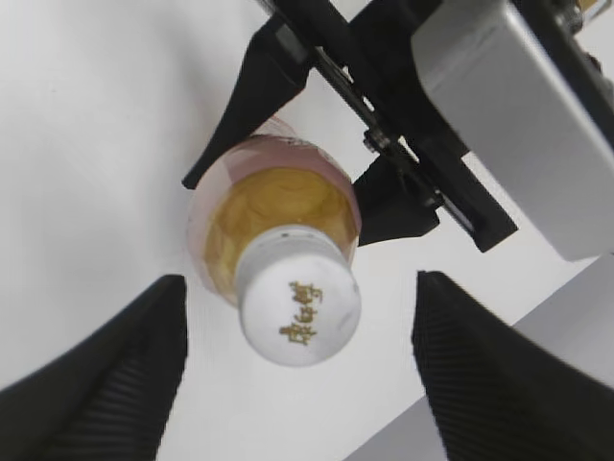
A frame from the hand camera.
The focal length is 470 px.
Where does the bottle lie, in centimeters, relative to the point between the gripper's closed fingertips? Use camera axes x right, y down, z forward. (-0.9, -2.1, 1.6)
